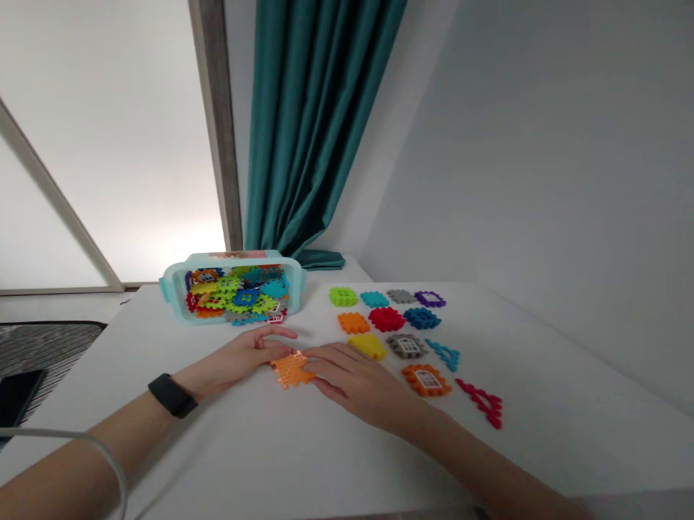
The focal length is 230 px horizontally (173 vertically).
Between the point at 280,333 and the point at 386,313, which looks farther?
the point at 386,313

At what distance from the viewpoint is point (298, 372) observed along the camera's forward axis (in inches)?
11.74

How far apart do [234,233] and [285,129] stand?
611 millimetres

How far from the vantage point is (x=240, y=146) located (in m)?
0.78

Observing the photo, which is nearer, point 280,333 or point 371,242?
point 280,333

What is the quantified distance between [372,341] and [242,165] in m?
0.92

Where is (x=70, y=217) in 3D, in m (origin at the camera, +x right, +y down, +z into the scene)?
(-1.280, -0.271, 0.739)

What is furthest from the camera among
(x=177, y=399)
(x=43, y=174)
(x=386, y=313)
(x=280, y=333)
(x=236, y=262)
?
(x=43, y=174)

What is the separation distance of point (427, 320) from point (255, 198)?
2.403ft

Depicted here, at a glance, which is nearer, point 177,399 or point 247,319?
point 177,399

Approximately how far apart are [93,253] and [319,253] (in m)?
1.28

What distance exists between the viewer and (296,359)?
306mm

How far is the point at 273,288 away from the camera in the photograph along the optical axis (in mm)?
464

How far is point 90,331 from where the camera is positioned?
45.2 centimetres

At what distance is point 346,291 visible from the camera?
542 mm

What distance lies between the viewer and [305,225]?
36.59 inches

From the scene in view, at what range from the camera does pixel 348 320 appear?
479mm

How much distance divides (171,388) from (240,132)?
99.4cm

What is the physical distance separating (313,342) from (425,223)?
0.80m

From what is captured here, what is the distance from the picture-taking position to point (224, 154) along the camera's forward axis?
77.5cm

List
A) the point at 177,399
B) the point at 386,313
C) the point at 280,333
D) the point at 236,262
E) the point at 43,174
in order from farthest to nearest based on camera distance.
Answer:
the point at 43,174
the point at 386,313
the point at 236,262
the point at 280,333
the point at 177,399

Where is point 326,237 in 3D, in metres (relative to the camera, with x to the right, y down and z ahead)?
(-0.112, -0.164, 1.245)

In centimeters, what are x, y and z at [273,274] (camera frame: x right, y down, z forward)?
(-16.3, 4.4, 49.0)
